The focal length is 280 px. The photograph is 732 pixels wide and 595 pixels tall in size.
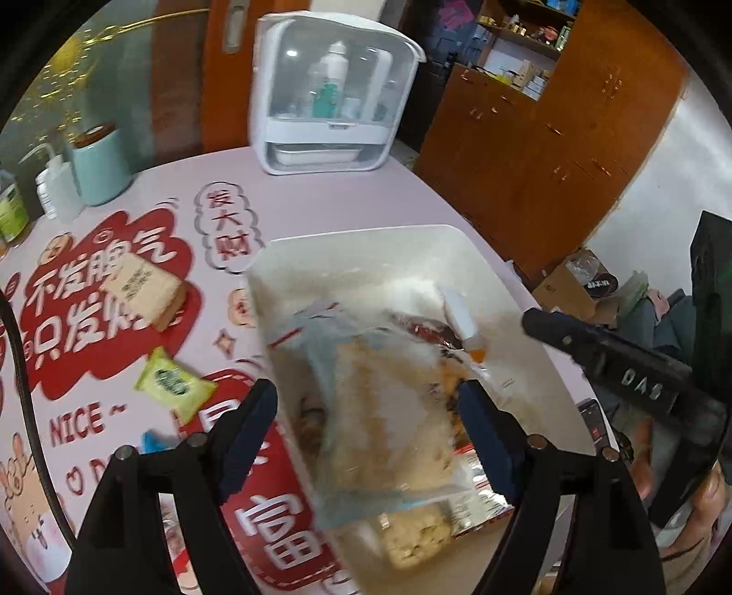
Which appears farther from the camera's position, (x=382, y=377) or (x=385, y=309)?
(x=385, y=309)

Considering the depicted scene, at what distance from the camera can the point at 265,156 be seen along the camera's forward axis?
393 mm

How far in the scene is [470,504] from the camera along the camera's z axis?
0.18 metres

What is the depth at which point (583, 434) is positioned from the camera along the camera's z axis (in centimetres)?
19.2

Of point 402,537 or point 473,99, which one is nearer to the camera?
point 402,537

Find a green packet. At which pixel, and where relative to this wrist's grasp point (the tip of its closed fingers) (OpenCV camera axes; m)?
(174, 382), offset (-0.168, 0.029, 0.072)

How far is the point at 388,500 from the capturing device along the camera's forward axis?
0.478 ft

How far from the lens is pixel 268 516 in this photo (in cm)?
17.7

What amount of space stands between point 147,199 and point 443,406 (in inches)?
20.32

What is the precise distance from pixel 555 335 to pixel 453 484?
0.428ft

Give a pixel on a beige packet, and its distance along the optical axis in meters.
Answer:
(144, 291), 0.243 meters

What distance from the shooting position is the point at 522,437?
7.3 centimetres

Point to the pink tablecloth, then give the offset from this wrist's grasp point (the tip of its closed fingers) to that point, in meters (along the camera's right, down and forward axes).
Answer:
(320, 202), offset (-0.068, -0.206, 0.290)

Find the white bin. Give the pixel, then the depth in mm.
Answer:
(366, 238), 270 mm

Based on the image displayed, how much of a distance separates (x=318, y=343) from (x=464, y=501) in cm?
17.3

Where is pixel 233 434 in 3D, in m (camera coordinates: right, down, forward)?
(-0.041, 0.039, 0.076)

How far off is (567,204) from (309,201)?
152.1 cm

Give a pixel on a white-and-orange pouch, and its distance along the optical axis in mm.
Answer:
(461, 316), 319 mm

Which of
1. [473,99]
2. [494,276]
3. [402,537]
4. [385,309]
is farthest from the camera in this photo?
[473,99]

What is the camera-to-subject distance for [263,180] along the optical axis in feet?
1.40

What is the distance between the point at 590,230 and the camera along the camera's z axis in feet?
3.73

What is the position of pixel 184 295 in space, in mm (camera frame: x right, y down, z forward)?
(-198, -17, 264)
